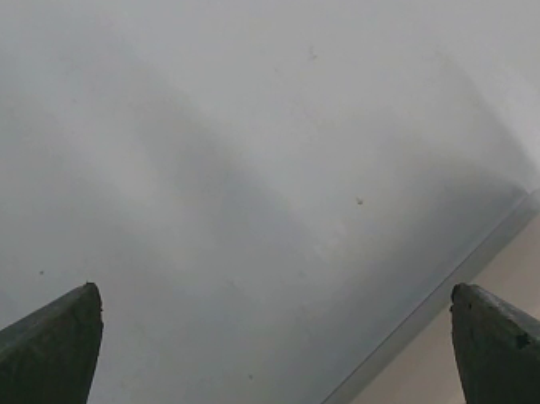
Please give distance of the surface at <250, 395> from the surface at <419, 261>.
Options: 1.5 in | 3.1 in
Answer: 3.1 in
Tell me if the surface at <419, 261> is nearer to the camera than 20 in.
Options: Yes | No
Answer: Yes
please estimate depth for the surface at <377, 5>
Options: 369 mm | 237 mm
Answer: 237 mm
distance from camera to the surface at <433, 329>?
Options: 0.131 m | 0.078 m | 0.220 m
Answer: 0.220 m
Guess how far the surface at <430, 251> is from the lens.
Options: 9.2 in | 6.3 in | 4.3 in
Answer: 9.2 in
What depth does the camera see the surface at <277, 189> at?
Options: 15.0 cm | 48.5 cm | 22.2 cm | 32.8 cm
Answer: 22.2 cm
